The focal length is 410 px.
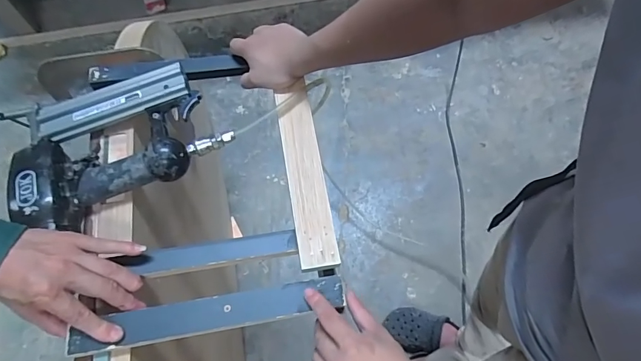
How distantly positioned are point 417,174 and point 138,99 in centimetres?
102.2

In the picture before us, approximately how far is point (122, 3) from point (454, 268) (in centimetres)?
163.3

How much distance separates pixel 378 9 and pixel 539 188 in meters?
0.274

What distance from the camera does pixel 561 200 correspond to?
430 mm

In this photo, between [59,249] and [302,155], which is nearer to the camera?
[59,249]

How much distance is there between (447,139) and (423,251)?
1.348 ft

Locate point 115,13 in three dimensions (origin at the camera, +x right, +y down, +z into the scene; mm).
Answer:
(-846, -691, 1701)

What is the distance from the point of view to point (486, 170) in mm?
1395

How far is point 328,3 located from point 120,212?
144.0 cm

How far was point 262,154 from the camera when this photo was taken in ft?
4.735

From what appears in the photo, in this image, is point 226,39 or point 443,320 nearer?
point 443,320

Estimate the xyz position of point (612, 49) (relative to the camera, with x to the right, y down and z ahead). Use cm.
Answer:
(18.3, -8.2, 25.9)

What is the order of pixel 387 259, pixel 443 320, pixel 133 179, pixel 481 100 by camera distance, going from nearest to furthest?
pixel 133 179 → pixel 443 320 → pixel 387 259 → pixel 481 100

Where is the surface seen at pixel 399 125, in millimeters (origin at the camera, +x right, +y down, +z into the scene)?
(282, -198, 1472)

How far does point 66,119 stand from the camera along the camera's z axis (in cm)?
53.7

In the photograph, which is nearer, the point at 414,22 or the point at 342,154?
the point at 414,22

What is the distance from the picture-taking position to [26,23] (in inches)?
61.64

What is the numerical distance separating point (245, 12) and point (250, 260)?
144.6 centimetres

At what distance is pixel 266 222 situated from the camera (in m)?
1.332

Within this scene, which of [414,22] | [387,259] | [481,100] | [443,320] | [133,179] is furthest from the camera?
[481,100]

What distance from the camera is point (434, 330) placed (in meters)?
1.144

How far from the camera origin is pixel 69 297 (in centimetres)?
40.5

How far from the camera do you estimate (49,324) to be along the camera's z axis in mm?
422
